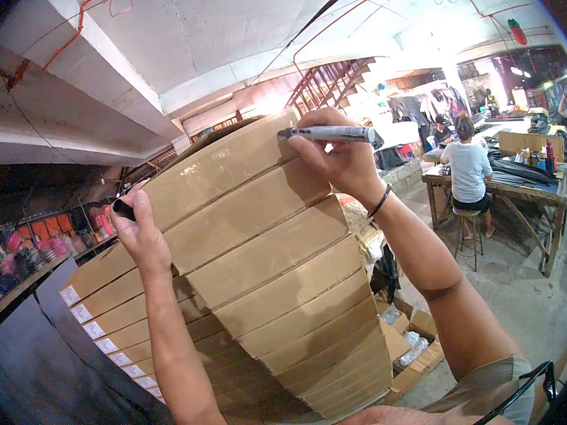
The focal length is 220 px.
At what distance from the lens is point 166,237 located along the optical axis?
10.21 inches

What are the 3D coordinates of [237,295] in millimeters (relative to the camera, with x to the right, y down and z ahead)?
(-66, 118, 290)

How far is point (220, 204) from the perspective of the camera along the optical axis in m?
0.267

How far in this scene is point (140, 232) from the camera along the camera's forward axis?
22.6cm

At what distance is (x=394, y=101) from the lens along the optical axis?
14.995ft

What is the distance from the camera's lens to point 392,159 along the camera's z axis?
4316 millimetres

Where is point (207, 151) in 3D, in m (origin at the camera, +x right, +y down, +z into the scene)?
(-0.094, -0.076, 0.252)

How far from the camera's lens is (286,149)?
0.896 ft

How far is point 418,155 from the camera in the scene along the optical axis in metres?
5.374

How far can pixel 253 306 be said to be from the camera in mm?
298

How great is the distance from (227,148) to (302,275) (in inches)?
8.01

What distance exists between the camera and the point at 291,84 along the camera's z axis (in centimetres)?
386.5

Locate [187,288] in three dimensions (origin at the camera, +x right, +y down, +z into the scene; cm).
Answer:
(-13.4, 10.7, 27.2)
